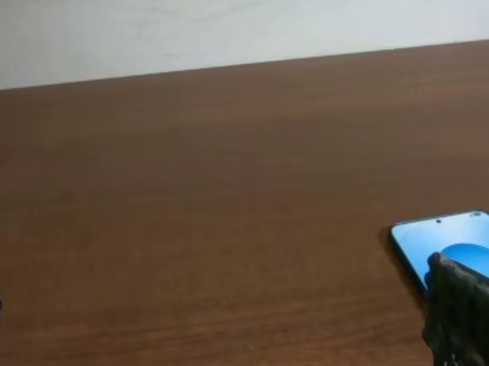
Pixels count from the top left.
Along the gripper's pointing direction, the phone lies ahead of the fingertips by 7.0 inches.
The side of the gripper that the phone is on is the right.
